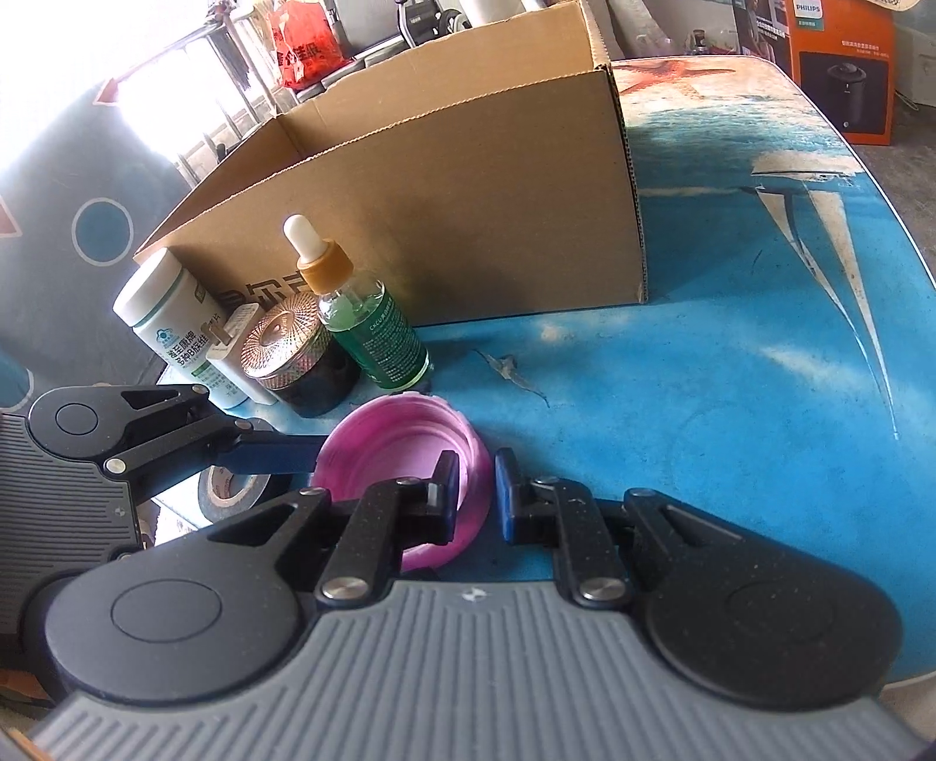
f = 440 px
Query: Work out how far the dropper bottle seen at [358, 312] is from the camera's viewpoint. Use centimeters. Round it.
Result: 18 cm
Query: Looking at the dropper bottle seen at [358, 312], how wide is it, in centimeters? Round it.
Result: 3 cm
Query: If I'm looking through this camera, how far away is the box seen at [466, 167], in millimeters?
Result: 155 mm
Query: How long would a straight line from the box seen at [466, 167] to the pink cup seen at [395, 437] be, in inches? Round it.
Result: 4 in
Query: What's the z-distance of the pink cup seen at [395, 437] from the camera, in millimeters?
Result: 168 mm
